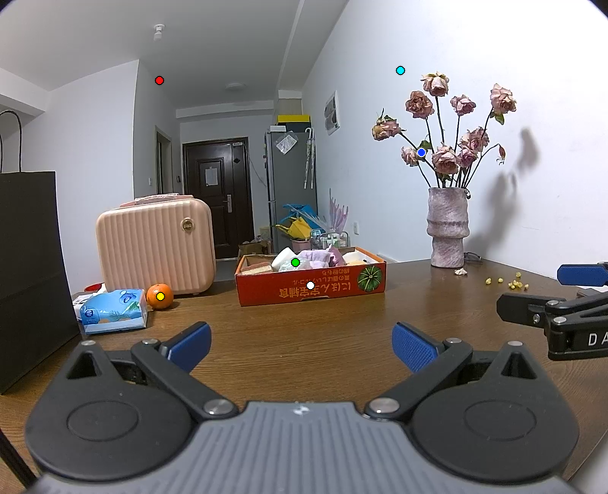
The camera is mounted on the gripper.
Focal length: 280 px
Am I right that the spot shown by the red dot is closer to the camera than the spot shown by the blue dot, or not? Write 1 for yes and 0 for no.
0

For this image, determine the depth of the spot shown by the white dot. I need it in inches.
23.5

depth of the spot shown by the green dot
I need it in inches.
23.9

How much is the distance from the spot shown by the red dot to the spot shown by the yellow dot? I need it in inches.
142.3

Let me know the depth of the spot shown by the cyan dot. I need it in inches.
46.5

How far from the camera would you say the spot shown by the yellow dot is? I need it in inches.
22.4

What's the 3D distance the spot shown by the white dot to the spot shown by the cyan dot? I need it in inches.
49.8

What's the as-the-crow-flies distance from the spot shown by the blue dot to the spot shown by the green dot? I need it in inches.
17.7

